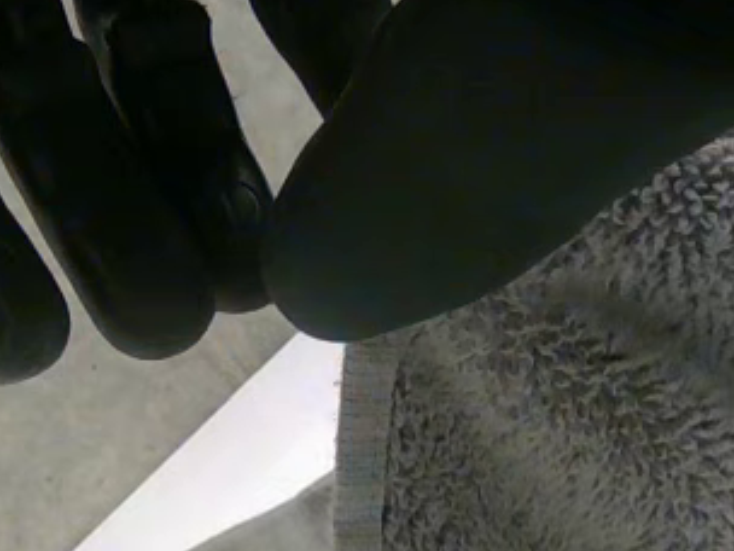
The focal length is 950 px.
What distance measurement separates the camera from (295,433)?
0.58 m

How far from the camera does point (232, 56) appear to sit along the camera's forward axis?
738 millimetres

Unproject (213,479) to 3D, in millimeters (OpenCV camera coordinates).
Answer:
(-99, 132, 597)

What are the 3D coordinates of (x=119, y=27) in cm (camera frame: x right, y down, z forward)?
(-3.8, -3.8, 14.6)

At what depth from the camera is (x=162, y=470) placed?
0.68 metres

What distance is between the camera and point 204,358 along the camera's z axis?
712mm

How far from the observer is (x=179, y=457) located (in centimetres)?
67.4

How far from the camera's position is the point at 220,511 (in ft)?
1.79

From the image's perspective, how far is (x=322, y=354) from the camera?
672 millimetres

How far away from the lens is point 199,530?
1.775 feet

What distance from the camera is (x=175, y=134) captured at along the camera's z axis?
0.14m

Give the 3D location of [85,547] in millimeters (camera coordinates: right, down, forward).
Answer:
(-198, 191, 638)
